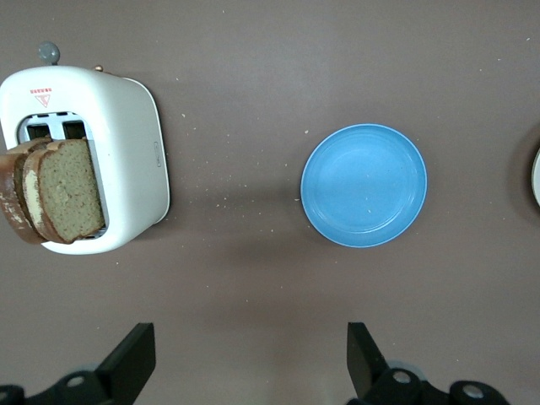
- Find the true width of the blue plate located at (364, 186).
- about 20.1 centimetres
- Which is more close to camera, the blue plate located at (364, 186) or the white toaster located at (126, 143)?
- the white toaster
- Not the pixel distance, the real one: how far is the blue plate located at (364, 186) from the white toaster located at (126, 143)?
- about 35.9 centimetres
